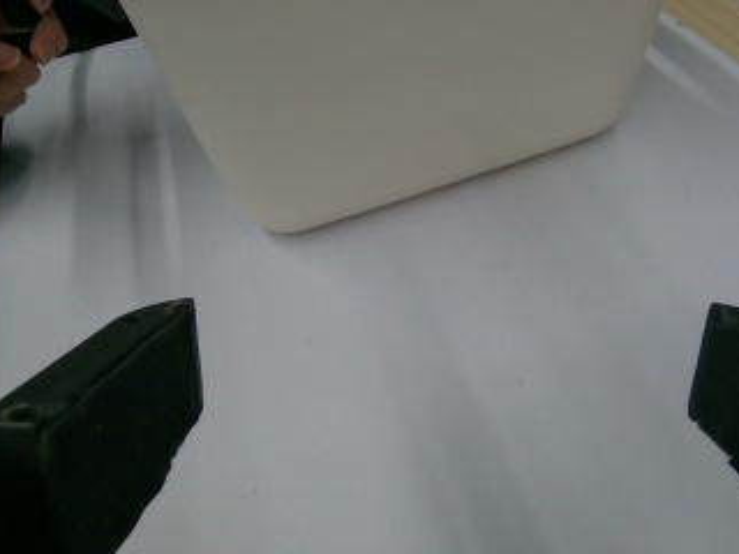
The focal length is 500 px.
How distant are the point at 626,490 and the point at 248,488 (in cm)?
15.7

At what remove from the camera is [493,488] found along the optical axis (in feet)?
0.664

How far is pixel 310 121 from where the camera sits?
0.745 ft

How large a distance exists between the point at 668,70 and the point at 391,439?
0.311m

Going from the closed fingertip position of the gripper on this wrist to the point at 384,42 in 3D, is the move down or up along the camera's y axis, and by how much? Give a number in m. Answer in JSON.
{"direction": "up", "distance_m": 0.103}

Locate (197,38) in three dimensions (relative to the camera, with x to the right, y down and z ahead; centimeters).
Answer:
(-6.2, -8.7, 18.4)

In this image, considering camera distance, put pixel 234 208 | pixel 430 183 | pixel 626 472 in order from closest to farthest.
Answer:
pixel 626 472 < pixel 430 183 < pixel 234 208

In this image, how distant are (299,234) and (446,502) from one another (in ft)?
0.548

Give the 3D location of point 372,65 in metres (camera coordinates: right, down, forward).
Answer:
(0.002, -0.090, 0.212)

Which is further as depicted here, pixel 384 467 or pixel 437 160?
pixel 437 160

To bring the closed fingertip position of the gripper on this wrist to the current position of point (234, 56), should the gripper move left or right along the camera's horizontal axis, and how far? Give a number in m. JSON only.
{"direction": "left", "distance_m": 0.065}

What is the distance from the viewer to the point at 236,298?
0.277m

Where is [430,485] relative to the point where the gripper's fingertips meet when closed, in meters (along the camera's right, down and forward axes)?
(0.011, 0.080, 0.095)

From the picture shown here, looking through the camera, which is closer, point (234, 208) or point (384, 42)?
point (384, 42)

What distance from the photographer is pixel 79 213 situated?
33.4 cm

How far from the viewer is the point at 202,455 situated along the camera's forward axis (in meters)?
0.230

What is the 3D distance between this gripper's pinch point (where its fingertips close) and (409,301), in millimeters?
149

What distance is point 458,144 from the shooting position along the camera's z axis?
26.5 centimetres

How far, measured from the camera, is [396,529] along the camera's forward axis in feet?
0.655

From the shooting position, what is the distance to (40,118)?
15.72 inches

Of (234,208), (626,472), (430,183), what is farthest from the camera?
(234,208)

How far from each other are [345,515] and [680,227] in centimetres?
22.4

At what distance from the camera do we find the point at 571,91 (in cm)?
26.0

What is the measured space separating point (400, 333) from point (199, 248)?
0.443ft

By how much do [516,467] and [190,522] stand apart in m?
0.139

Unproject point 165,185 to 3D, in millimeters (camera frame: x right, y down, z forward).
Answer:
(-134, -60, 337)

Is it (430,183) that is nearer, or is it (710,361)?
(710,361)
